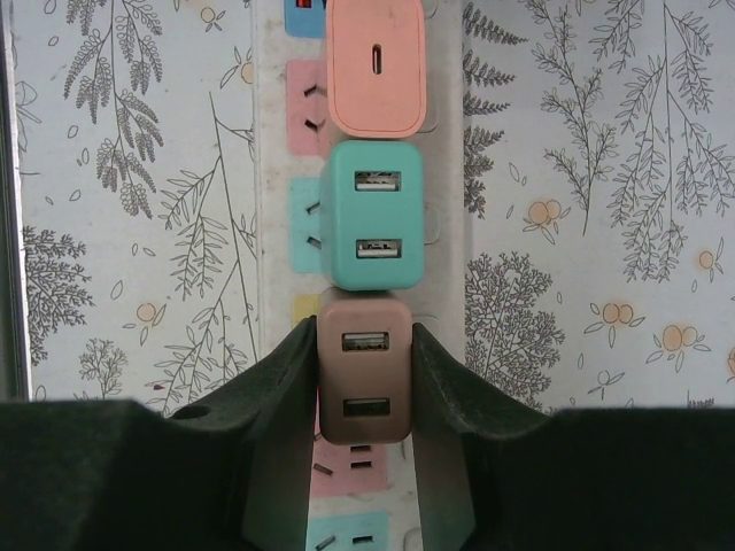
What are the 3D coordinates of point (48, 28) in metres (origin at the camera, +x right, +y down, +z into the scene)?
(-0.124, -0.095, 0.173)

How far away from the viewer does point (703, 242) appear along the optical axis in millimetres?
224

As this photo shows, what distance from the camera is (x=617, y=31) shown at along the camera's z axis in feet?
0.694

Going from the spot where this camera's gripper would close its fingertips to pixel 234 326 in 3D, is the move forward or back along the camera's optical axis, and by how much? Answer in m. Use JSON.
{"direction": "forward", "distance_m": 0.040}

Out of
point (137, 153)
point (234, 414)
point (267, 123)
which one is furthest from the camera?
point (137, 153)

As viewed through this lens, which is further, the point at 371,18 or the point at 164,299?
the point at 164,299

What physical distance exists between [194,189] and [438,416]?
5.66 inches

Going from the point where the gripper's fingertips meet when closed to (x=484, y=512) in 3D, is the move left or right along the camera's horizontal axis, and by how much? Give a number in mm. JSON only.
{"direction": "right", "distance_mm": 17}

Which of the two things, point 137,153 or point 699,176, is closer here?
point 137,153

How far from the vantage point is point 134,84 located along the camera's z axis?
0.179 metres

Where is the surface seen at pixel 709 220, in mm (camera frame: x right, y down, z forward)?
(170, -26, 224)

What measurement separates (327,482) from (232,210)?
0.373 ft

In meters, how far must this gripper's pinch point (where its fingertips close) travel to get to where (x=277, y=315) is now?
0.034

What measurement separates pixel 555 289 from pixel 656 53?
0.125m

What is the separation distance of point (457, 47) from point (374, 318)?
0.112 meters

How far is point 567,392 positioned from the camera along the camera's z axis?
21.6cm

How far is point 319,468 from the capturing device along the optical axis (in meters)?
0.167

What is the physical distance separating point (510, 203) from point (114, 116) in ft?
0.562

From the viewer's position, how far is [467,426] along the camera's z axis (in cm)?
6.5

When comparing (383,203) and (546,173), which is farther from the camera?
(546,173)

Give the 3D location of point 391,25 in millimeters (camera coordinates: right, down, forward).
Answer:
(6, -68, 122)

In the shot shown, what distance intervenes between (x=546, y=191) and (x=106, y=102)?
19.1 cm

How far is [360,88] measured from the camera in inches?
4.78

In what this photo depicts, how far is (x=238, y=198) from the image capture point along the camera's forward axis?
18.7 cm

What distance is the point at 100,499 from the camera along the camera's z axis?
3.4cm

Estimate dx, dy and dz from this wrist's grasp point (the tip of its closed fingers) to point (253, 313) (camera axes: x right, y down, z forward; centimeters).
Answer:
(-4.7, -0.2, 4.1)

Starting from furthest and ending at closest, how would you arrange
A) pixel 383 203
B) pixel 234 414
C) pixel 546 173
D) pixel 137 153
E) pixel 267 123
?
pixel 546 173
pixel 137 153
pixel 267 123
pixel 383 203
pixel 234 414
